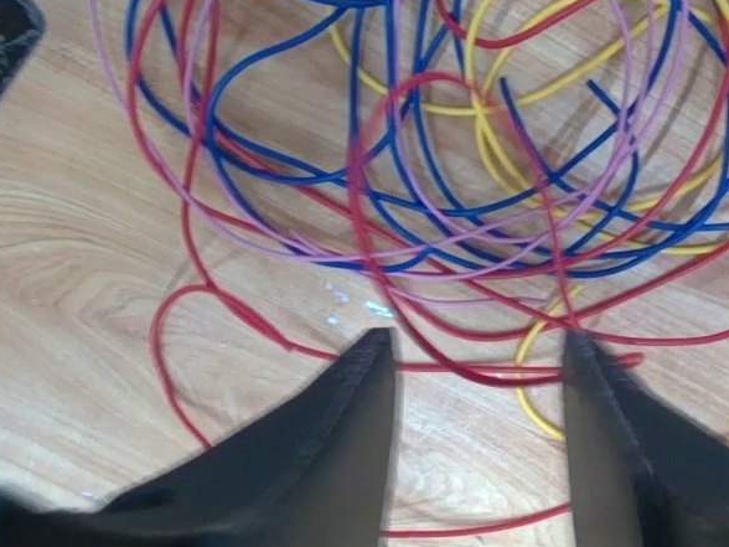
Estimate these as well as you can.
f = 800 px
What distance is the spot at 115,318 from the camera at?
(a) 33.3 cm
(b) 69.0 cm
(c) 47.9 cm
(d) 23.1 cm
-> d
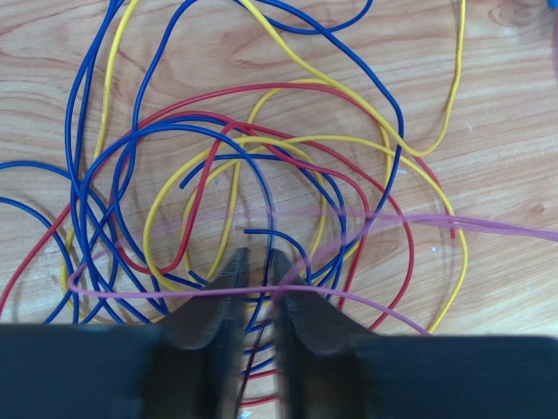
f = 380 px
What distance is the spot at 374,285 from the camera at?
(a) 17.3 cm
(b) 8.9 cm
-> a
